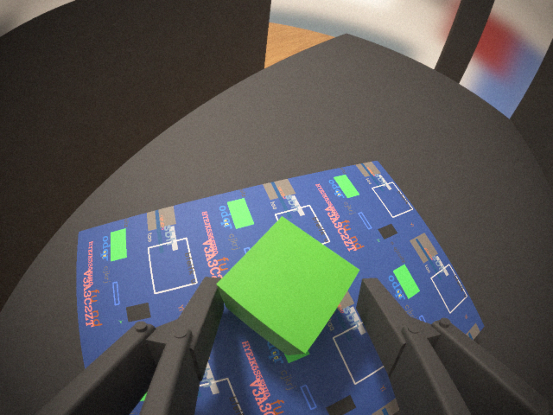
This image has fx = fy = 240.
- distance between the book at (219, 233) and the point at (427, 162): 246 millimetres
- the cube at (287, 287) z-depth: 85 millimetres
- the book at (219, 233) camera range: 140 millimetres
